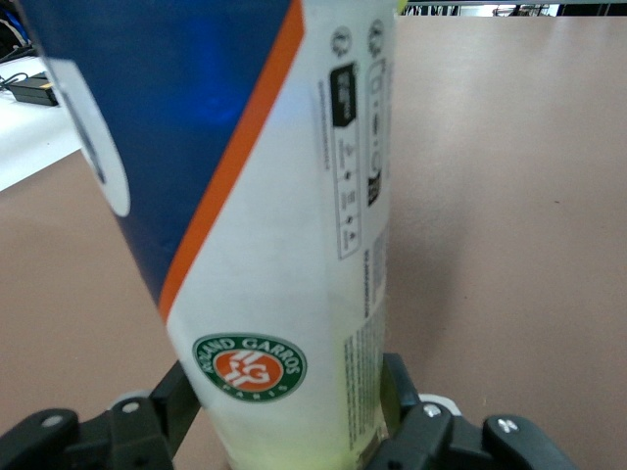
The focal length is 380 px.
Figure out whether the point at (8, 260) or the point at (448, 447) is nearer the camera. Answer in JSON.
=> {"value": "point at (448, 447)"}
What distance separates the point at (377, 122) from the point at (355, 244) (inches)? Answer in JSON.
=> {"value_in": 1.2}
Estimate the camera's range to the point at (205, 65). Answer in inches. Answer in JSON.
=> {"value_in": 2.7}
What's the camera depth reading for the point at (582, 182) (inches)? Answer in JSON.
=> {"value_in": 14.4}
Quick one: depth of the point at (377, 122) (inches)? Answer in JSON.
=> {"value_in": 3.5}
So how far is the point at (582, 182) from the point at (448, 447) (inches)? Answer in JSON.
=> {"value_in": 14.4}
Depth to the point at (355, 244), please. Answer in inches. Answer in JSON.
=> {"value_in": 4.0}
